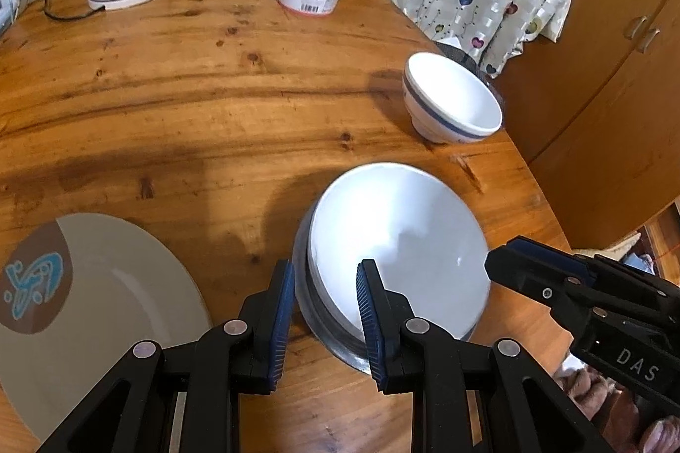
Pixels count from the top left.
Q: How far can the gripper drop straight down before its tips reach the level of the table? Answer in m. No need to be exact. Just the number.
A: 0.07
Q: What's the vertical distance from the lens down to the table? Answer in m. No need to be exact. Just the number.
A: 0.19
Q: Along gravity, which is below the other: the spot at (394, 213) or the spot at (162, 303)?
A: spot at (162, 303)
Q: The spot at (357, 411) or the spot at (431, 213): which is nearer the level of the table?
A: spot at (357, 411)
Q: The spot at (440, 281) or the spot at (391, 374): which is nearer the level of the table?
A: spot at (440, 281)
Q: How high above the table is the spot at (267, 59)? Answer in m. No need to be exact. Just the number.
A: 0.00
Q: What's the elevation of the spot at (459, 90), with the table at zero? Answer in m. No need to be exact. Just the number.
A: 0.04
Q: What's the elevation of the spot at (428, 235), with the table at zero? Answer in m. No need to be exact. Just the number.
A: 0.05
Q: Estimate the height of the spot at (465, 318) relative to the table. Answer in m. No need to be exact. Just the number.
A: 0.06
